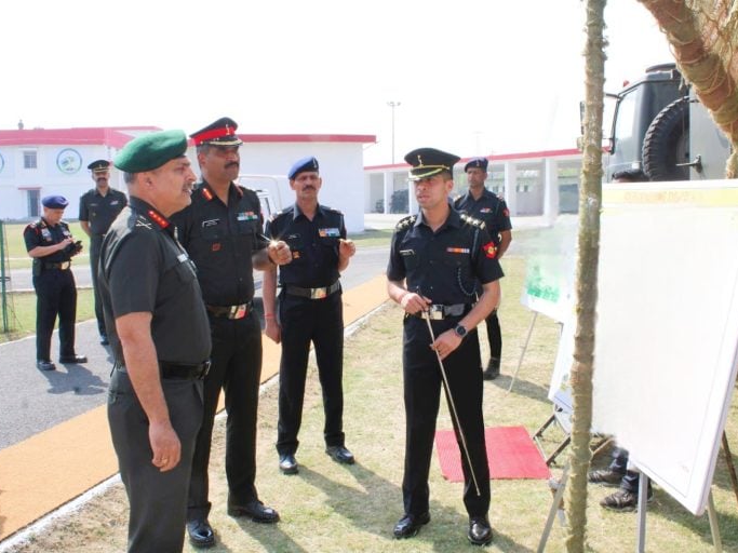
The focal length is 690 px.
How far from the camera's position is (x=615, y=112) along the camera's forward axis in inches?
303

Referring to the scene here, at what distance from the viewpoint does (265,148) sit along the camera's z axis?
29553mm

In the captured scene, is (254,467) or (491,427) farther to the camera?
(491,427)

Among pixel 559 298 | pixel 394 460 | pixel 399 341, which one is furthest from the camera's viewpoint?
pixel 399 341

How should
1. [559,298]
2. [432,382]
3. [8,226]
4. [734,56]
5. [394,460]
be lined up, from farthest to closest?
[8,226] > [559,298] > [394,460] > [432,382] > [734,56]

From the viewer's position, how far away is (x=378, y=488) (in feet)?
14.7

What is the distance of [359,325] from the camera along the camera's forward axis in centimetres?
948

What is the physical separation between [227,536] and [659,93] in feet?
19.1

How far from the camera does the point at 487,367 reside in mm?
6960

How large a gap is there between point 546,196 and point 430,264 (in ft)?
103

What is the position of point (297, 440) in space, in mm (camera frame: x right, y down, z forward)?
(-507, 1166, 4955)

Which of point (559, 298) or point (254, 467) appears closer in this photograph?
point (254, 467)

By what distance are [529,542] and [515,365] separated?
149 inches

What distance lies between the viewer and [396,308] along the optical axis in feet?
36.2

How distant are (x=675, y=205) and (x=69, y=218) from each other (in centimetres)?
5222

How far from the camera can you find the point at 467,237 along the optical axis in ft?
12.4

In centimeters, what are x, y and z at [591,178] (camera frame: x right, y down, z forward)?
(61, -27, 190)

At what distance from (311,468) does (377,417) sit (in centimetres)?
112

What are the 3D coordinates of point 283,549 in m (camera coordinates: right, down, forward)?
(-0.45, 1.46, 3.71)

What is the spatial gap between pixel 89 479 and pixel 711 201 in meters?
4.00

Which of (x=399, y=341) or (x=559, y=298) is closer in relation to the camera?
(x=559, y=298)

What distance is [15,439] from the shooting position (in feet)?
17.8

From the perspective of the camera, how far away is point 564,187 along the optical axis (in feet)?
126
